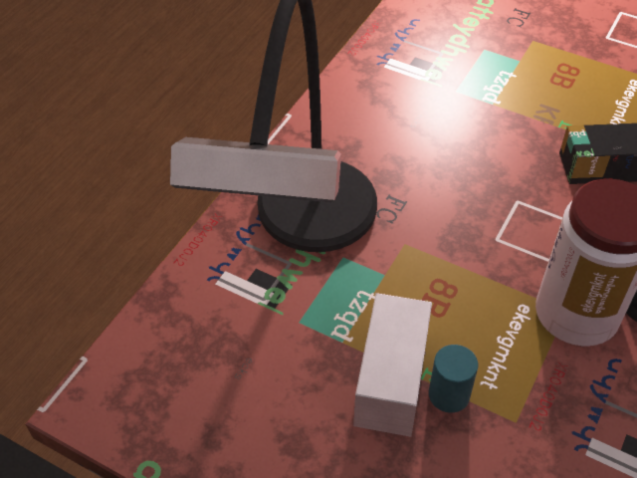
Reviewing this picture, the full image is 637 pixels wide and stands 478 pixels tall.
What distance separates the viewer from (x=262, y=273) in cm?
82.8

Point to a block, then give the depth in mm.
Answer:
[392,364], 702 mm

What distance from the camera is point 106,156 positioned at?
2.216 m

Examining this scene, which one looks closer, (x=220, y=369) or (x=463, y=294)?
(x=220, y=369)

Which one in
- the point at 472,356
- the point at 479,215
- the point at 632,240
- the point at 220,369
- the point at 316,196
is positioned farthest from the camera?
the point at 479,215

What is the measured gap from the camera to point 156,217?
208.6cm

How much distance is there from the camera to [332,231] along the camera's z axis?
0.837m

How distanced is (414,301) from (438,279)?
0.088 meters

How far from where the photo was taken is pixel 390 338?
718 mm

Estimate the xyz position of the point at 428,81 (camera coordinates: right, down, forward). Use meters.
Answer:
(0.126, -0.180, 1.002)

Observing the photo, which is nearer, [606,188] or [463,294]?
[606,188]

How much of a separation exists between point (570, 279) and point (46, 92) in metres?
1.956

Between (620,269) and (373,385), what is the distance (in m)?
0.213

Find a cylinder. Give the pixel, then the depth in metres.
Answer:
(453, 377), 0.696 metres

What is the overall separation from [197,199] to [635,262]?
1.544 metres

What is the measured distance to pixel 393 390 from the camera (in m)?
0.687

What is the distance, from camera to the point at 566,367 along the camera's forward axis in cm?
76.1

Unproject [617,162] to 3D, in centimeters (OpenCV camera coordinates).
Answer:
(29.9, -7.6, 87.7)

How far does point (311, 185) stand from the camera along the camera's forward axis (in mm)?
469
